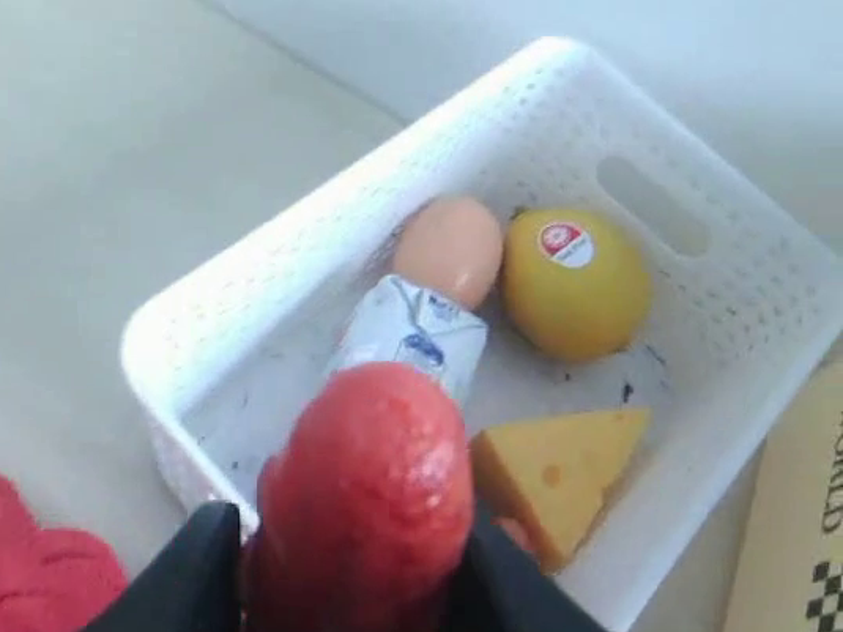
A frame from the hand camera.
### Toward the red sausage-like toy, does the small milk carton at (412,336) need to move up or down in the image? Answer in JSON.
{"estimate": "down"}

### Quick one: the lemon narrower than 3 cm? Answer in JSON.
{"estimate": false}

### The cheese wedge is fixed in place; which horizontal direction should the small milk carton at (412,336) be shifted to reach it? Answer in JSON.
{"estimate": "right"}

